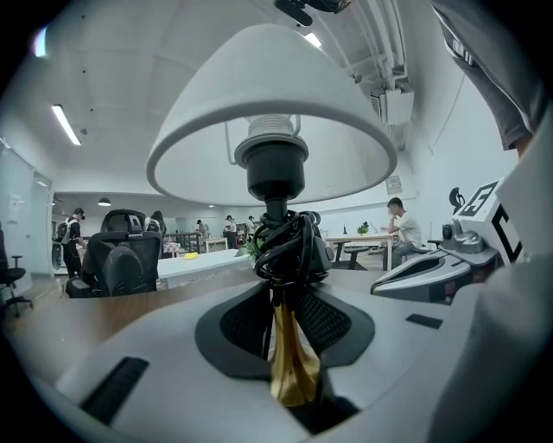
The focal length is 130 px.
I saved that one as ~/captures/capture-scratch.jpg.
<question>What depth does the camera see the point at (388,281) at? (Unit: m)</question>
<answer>0.11 m</answer>
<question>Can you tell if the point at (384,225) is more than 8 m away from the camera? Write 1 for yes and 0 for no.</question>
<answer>0</answer>
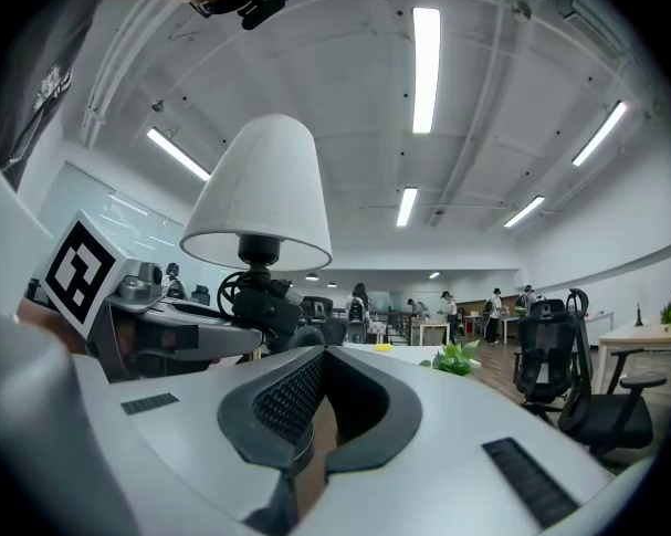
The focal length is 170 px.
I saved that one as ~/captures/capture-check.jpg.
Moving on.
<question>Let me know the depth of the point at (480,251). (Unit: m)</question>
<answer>3.62 m</answer>
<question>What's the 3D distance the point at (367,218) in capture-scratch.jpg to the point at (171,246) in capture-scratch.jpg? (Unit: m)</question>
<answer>5.48 m</answer>
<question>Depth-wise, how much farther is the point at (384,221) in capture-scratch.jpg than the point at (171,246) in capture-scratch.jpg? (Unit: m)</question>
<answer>1.22 m</answer>
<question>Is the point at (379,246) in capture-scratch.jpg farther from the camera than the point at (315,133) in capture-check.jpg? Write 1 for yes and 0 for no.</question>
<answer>1</answer>
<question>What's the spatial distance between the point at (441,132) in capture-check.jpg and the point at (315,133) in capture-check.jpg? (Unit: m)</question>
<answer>1.89 m</answer>
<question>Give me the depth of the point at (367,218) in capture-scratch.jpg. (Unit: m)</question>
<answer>3.83 m</answer>
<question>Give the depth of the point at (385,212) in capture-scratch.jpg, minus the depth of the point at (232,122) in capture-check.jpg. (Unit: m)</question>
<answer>1.70 m</answer>
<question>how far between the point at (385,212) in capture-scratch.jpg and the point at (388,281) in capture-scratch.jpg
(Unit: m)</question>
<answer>4.76 m</answer>
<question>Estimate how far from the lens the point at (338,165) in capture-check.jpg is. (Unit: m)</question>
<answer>2.73 m</answer>
